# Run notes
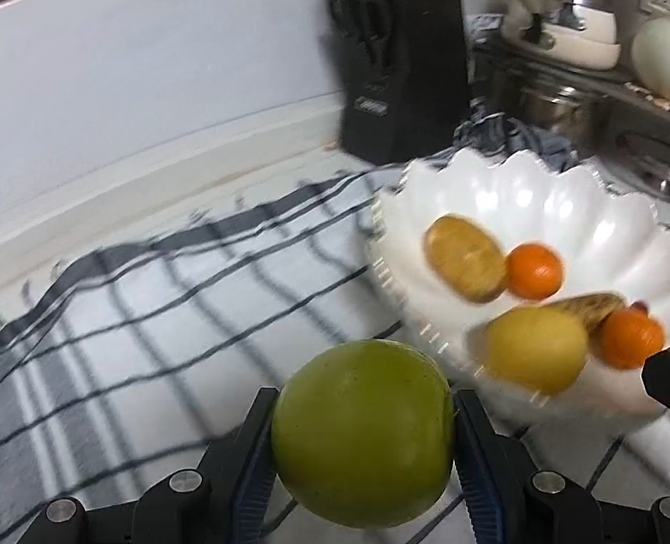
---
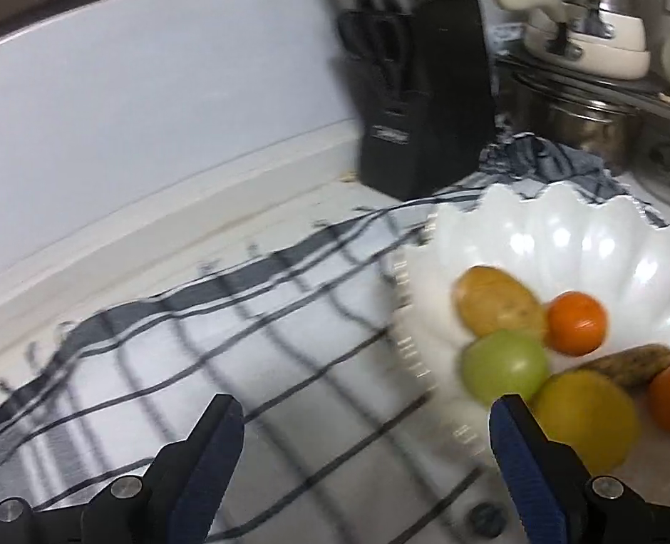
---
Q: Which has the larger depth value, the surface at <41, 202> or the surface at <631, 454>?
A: The surface at <41, 202> is farther.
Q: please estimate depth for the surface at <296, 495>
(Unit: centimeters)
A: Somewhere near 22.3 centimetres.
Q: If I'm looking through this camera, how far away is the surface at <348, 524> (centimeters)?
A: I'd estimate 20.7 centimetres.
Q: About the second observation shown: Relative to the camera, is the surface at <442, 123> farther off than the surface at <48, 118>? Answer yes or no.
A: yes
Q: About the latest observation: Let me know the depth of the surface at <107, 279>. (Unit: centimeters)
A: Its depth is about 37.5 centimetres.
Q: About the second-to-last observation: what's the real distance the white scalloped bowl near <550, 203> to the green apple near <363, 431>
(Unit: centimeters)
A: Around 36.1 centimetres, point to point.
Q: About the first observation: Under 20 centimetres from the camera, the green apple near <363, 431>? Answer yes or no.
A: yes
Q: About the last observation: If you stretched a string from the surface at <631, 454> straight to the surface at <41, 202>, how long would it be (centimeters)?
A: Straight line: 47.9 centimetres.
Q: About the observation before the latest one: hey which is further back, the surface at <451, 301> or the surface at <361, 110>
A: That's the surface at <361, 110>.
